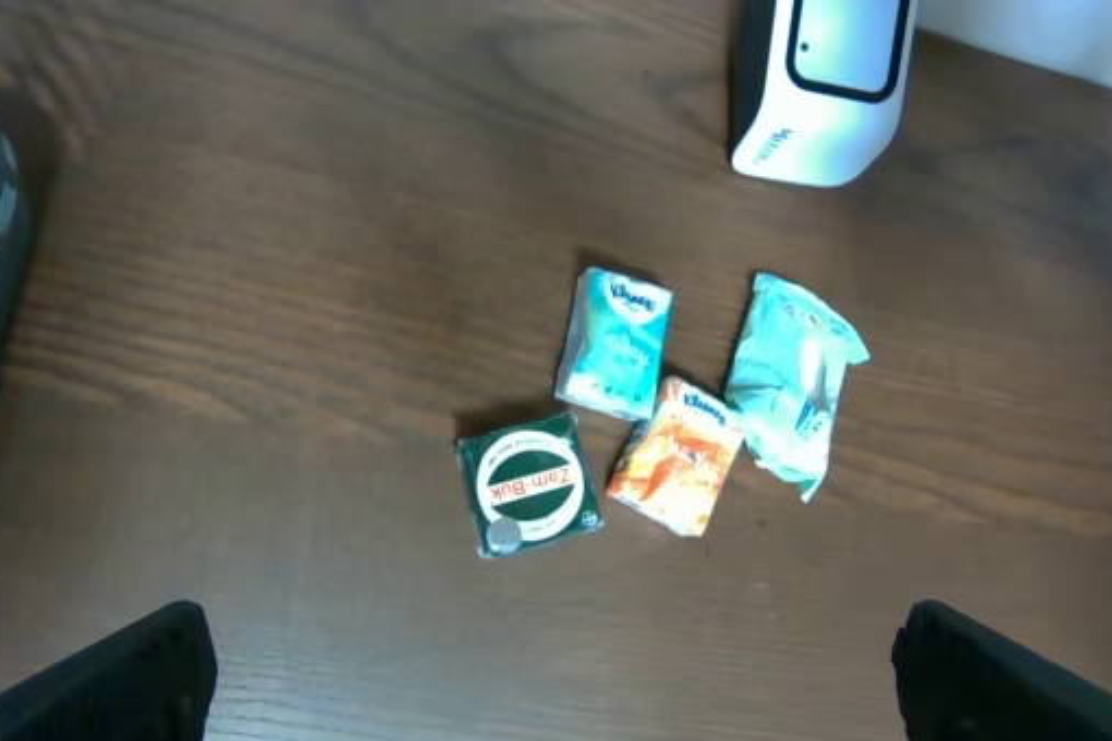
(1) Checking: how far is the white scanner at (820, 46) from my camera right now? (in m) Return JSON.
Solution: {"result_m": 0.400}
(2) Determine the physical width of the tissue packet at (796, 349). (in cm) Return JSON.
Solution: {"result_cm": 6.0}
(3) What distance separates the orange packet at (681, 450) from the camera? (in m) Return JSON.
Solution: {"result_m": 0.376}
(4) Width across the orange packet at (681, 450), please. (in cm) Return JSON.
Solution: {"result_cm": 5.4}
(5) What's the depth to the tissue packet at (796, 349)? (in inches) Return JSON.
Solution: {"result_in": 15.7}
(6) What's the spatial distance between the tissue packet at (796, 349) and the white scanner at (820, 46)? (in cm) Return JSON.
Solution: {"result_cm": 17.3}
